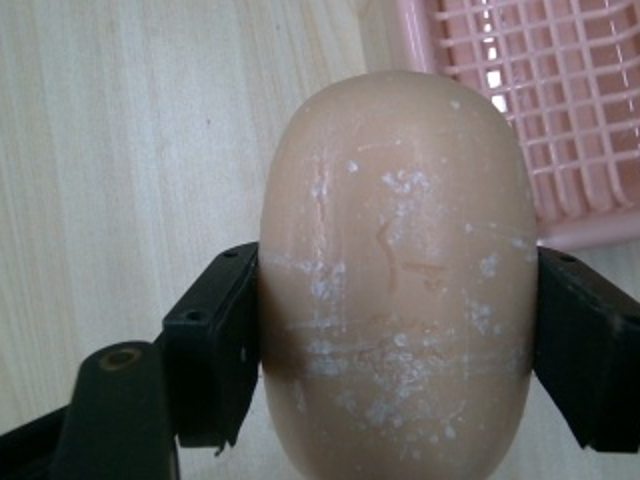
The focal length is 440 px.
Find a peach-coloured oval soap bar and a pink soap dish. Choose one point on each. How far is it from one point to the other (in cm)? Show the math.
Peach-coloured oval soap bar: pixel (399, 247), depth ≈ 7.2 cm
Pink soap dish: pixel (589, 69), depth ≈ 14.5 cm
Gap across the image ≈ 9.3 cm
Depth gap = 14.5 − 7.2 = 7.3 cm
Straight-line distance = √(gap across the image² + depth gap²) = √(9.3² + 7.3²) = 11.8 cm
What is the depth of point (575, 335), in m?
0.074
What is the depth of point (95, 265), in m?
0.168
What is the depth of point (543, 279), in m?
0.084
